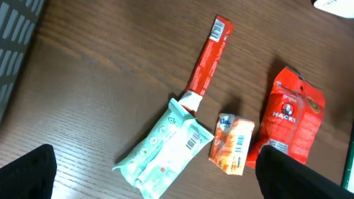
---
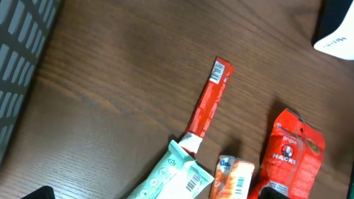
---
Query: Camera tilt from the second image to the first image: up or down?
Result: down
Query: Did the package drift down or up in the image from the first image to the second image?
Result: down
